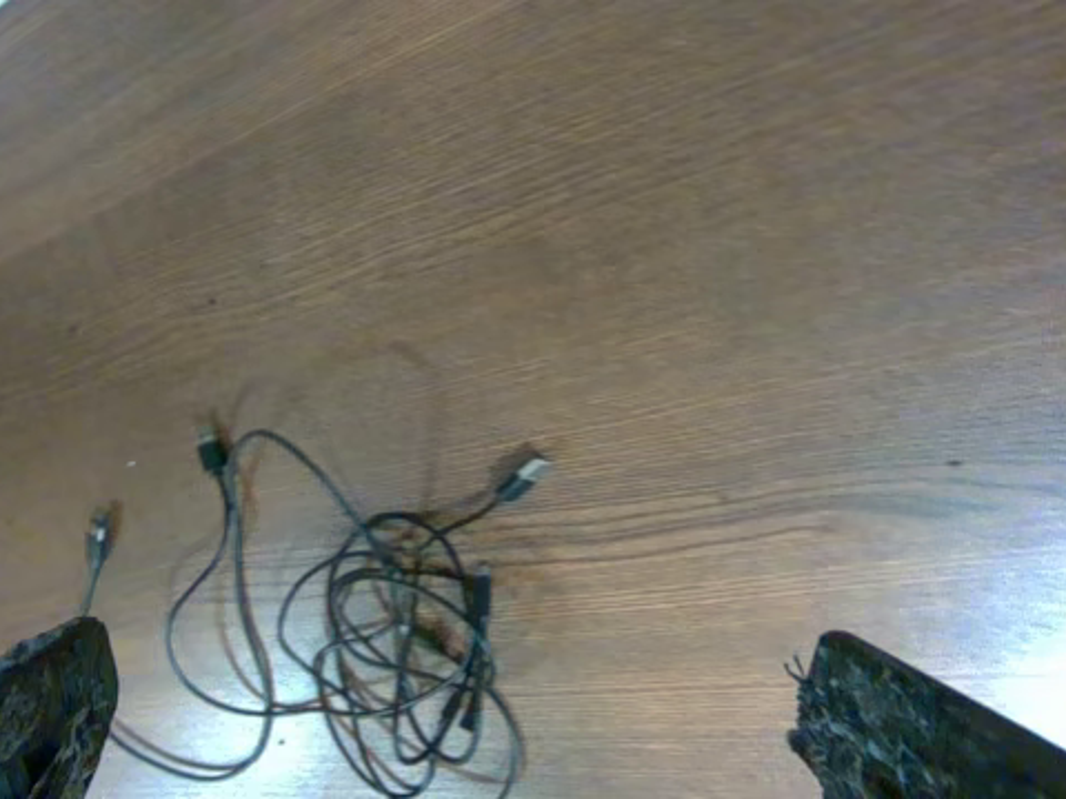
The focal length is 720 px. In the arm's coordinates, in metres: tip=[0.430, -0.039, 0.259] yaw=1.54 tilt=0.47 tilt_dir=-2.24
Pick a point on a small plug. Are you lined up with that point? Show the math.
Small plug: at (534, 467)
Spot straight below the gripper: (683, 391)
Error right in the picture ≈ -0.073 m
Error up in the picture ≈ -0.044 m
Picture right, in the arm's axes = (cos(yaw), sin(yaw)) = (cos(1.54), sin(1.54)) = (0.031, 1.000)
Picture up, in the arm's axes = (-sin(yaw), cos(yaw)) = (-1.000, 0.031)
Move = error right × picture right + error up × picture up = -0.073 × (0.031, 1.000) + (-0.044) × (-1.000, 0.031) = (0.042, -0.074) m
Goal = tip + move = (0.430, -0.039) + (0.042, -0.074) = (0.472, -0.113) m
Length of the move = √(0.042² + (-0.074)²) = 0.085 m
Lined up (within 0.02 m)? 0.085 ≥ 0.02, so no
